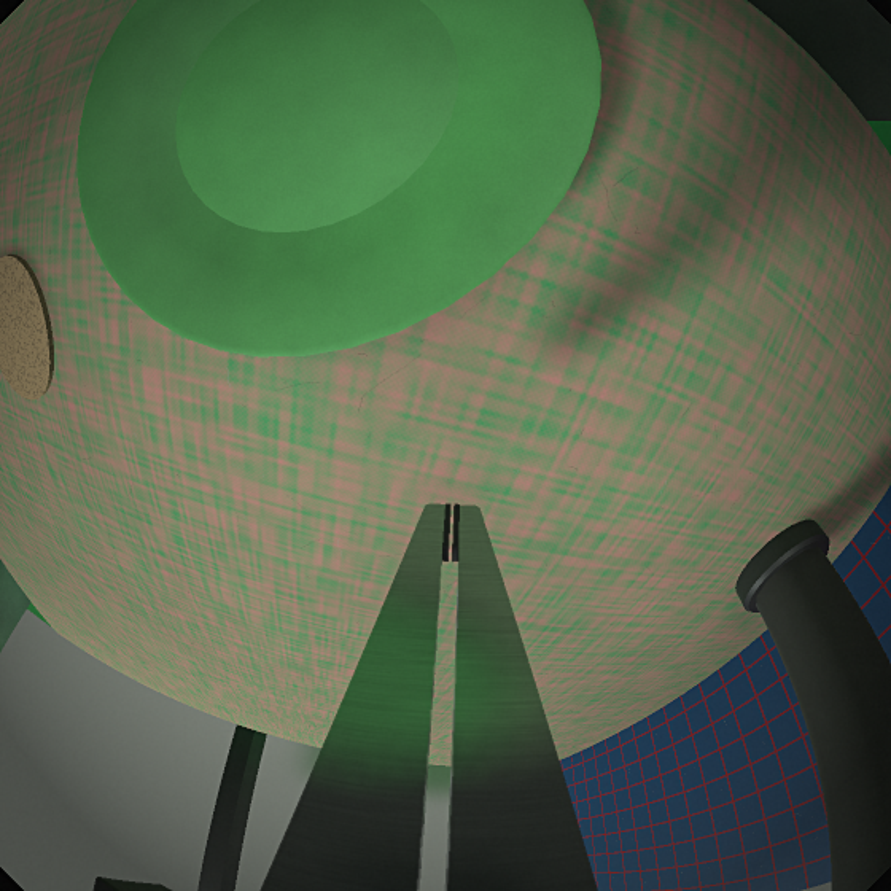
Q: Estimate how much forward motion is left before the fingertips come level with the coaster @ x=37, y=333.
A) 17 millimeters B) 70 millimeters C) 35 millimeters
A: C
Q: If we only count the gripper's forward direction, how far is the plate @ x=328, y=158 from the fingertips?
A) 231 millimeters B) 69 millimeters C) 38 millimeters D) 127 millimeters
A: C
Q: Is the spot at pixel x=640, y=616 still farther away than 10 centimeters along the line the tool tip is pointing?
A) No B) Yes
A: A
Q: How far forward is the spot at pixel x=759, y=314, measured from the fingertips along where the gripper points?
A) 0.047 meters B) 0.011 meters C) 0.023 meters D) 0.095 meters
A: A
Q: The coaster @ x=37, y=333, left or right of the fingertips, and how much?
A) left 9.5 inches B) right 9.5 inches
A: A
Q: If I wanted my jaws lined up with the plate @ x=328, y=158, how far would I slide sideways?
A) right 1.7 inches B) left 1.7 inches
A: B
